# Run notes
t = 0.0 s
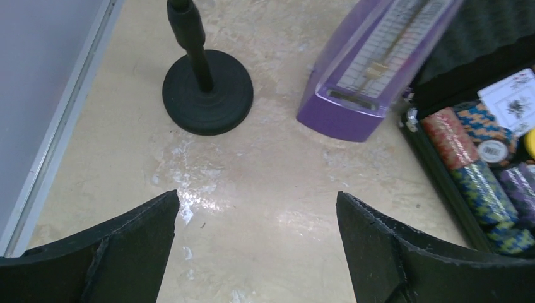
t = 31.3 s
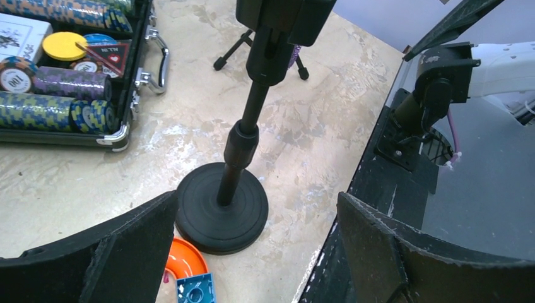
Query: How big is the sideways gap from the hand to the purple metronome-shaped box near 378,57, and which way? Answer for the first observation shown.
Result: 3.8 inches right, more or less.
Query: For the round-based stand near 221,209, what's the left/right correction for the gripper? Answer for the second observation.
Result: About 1.9 inches left.
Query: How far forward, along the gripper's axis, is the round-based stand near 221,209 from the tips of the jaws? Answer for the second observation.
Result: Around 2.9 inches forward.
